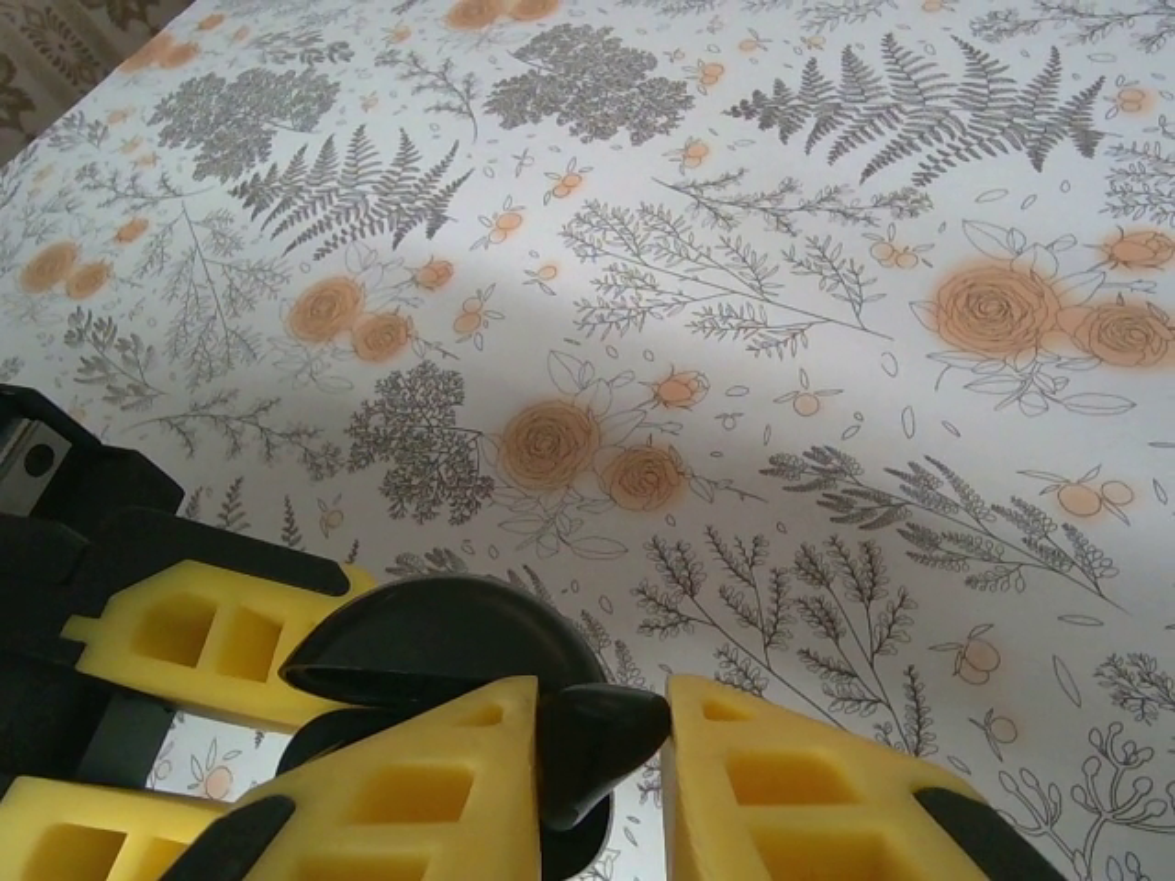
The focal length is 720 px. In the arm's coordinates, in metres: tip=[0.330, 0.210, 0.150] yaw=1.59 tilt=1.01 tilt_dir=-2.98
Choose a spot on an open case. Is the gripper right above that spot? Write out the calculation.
Open case: at (443, 634)
Spot straight below the gripper: (601, 713)
Gap right in the picture ≈ -0.021 m
Gap up in the picture ≈ 0.009 m
Picture right, in the arm's axes = (cos(yaw), sin(yaw)) = (cos(1.59), sin(1.59)) = (-0.019, 1.000)
Picture up, in the arm's axes = (-sin(yaw), cos(yaw)) = (-1.000, -0.019)
Move = gap right × picture right + gap up × picture up = -0.021 × (-0.019, 1.000) + 0.009 × (-1.000, -0.019) = (-0.009, -0.021) m
Goal = tip + move = (0.330, 0.210) + (-0.009, -0.021) = (0.321, 0.189) m
Length of the move = √((-0.009)² + (-0.021)²) = 0.023 m
Lined up (within 0.02 m)? 0.023 ≥ 0.02, so no
